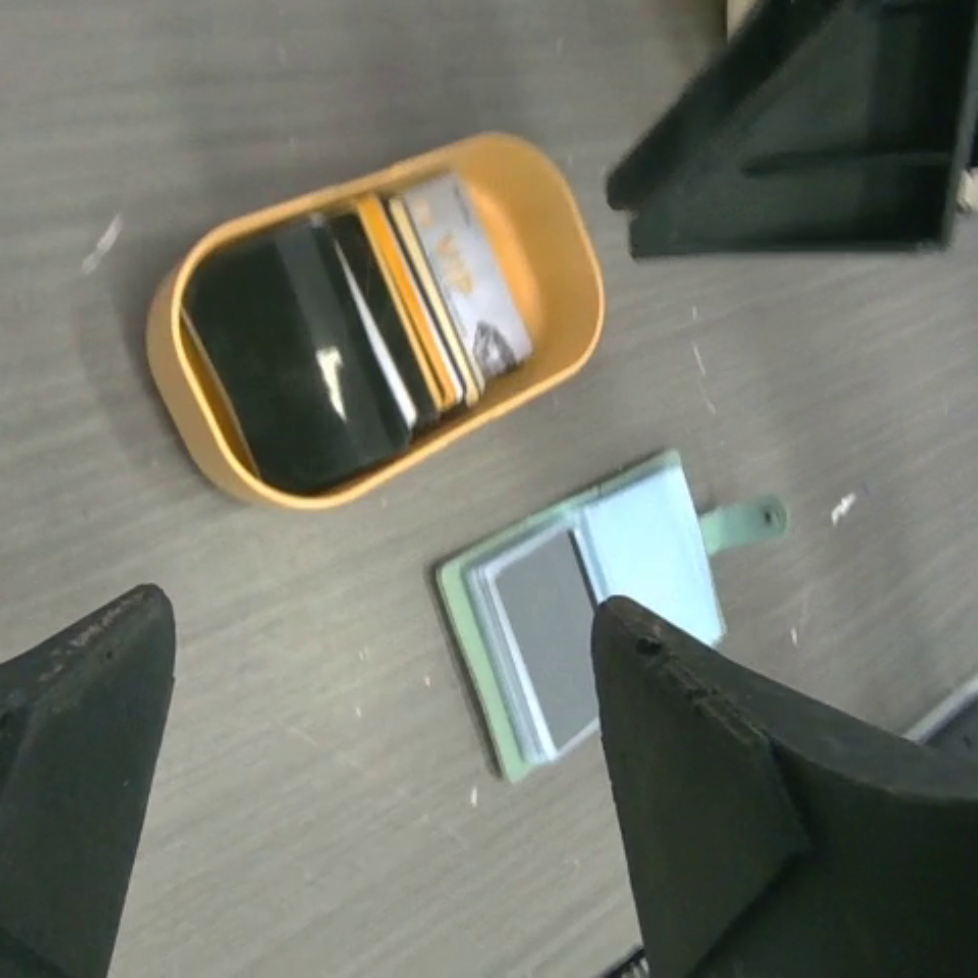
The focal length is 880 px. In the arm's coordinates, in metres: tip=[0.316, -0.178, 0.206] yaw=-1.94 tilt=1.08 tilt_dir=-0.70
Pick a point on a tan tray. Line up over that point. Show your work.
Tan tray: at (516, 184)
Going straight down, the gripper lands at: (110, 597)
Gap right in the picture ≈ 0.155 m
Gap up in the picture ≈ 0.175 m
Picture right, in the arm's axes = (cos(yaw), sin(yaw)) = (cos(-1.94), sin(-1.94)) = (-0.361, -0.933)
Picture up, in the arm's axes = (-sin(yaw), cos(yaw)) = (0.933, -0.361)
Move = gap right * picture right + gap up * picture up = 0.155 * (-0.361, -0.933) + 0.175 * (0.933, -0.361) = (0.107, -0.208) m
Target = tip + move = (0.316, -0.178) + (0.107, -0.208) = (0.423, -0.386) m
Distance to move = sqrt(0.107^2 + (-0.208)^2) = 0.234 m
Lined up before the move (within 0.02 m)? 0.234 >= 0.02, so no
